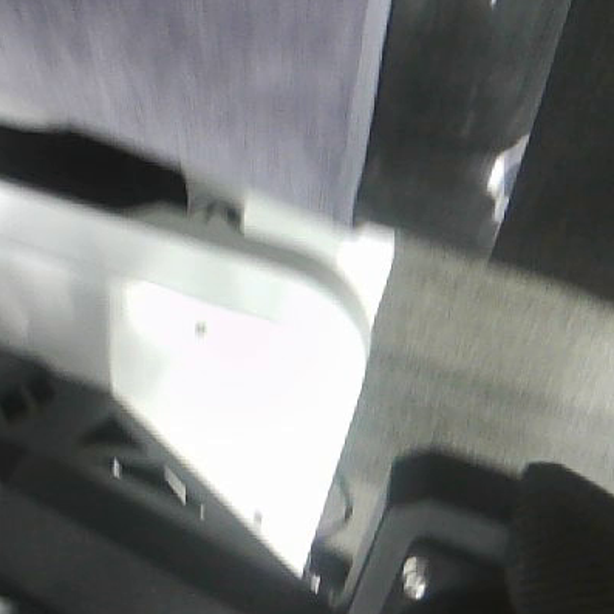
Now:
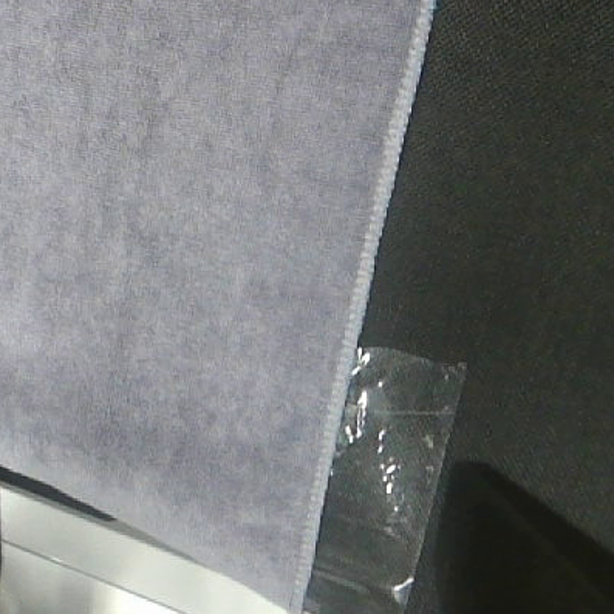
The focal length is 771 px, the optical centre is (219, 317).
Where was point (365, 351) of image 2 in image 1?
out of view
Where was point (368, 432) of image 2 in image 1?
out of view
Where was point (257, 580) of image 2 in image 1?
[286, 182]
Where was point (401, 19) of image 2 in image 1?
out of view
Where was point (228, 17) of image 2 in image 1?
out of view
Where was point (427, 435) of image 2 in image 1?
out of view
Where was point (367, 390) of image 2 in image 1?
out of view
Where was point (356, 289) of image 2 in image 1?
out of view
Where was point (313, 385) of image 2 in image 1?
out of view
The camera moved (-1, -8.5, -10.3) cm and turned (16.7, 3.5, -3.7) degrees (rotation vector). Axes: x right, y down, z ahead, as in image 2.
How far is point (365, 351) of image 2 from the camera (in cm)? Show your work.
Match in image 1: out of view, so can't triangulate
Depth by eye: about 30.3 cm
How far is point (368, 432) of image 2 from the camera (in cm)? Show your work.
Match in image 1: out of view, so can't triangulate
Depth by eye: about 30.9 cm
